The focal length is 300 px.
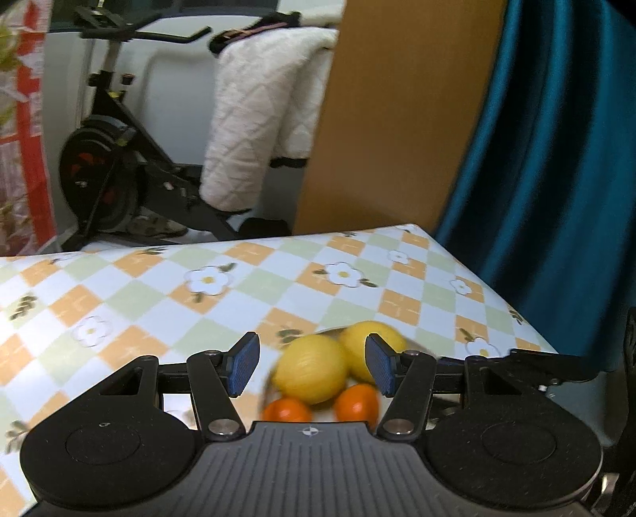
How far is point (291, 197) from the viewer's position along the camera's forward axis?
3.759 feet

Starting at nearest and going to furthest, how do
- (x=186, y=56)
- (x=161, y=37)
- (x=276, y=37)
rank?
1. (x=276, y=37)
2. (x=161, y=37)
3. (x=186, y=56)

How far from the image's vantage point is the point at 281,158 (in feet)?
2.43

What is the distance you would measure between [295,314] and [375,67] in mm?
455

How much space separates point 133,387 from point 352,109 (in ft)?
1.82

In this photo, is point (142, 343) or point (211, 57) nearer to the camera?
point (142, 343)

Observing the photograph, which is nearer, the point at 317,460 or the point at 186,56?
the point at 317,460

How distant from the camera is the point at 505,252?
0.50m

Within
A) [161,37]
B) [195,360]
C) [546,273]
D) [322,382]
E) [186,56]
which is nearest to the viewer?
[195,360]

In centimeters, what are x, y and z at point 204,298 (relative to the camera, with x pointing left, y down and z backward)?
(12.1, 3.2, -32.0)

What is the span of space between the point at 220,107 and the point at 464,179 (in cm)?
59.5

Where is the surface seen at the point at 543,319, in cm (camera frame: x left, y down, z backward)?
(-46.7, 10.1, -45.7)

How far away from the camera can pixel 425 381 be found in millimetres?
81

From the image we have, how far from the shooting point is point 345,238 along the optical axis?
1.622ft

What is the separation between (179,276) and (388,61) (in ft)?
1.64

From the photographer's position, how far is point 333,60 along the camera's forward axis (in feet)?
1.46

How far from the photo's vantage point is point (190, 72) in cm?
93.1

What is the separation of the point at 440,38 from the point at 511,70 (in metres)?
0.16

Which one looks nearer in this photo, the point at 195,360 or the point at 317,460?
the point at 317,460

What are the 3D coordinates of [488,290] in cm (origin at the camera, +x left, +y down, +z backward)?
(-30.3, 3.6, -44.6)

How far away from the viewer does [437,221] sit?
0.62 meters

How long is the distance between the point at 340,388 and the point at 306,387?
32 millimetres

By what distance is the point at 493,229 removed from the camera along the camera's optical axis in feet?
1.71
